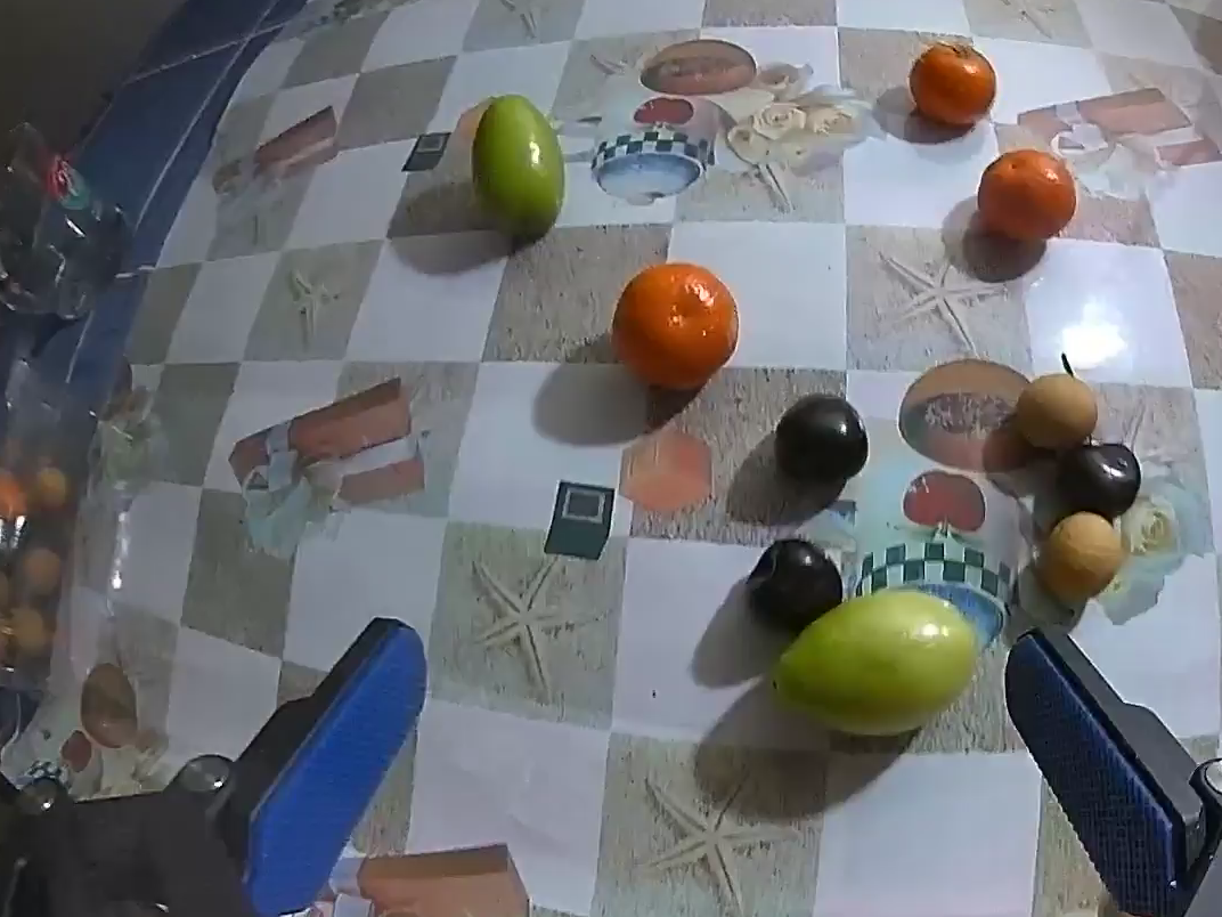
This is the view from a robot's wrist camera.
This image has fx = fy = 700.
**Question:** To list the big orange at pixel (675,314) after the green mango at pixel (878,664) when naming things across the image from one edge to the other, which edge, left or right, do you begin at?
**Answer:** Right

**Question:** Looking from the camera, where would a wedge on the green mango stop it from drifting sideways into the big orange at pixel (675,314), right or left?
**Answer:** Left

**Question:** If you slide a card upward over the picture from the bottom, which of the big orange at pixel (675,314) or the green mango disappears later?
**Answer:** The big orange

